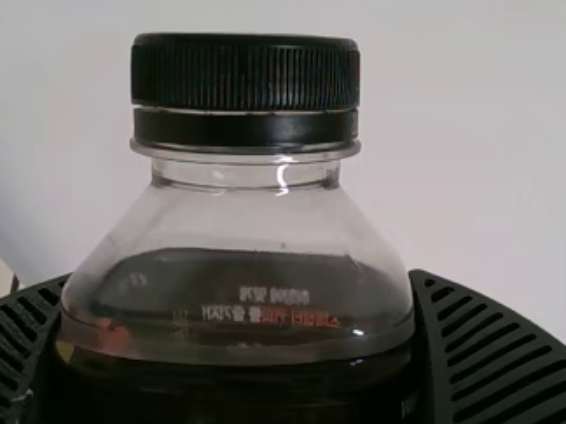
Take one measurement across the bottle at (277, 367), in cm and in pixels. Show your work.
Physical span: about 5.4 cm
Opposite edges: (55, 367), (409, 367)
Apparent span = 409 - 55 = 354 px
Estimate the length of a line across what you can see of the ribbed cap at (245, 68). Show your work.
Physical span: about 1.0 cm
Opposite edges: (245, 35), (245, 110)
Apparent span = 110 - 35 = 75 px
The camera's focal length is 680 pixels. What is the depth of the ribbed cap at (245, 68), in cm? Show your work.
Distance from the camera = focal length * physical span / apparent span = 680 * 1.0 / 75 = 9.1 cm
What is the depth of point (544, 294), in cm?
76.0
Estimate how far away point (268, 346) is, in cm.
9.6
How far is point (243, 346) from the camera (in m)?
0.096
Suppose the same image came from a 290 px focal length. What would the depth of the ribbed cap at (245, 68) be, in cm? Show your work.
Distance from the camera = focal length * physical span / apparent span = 290 * 1.0 / 75 = 3.9 cm
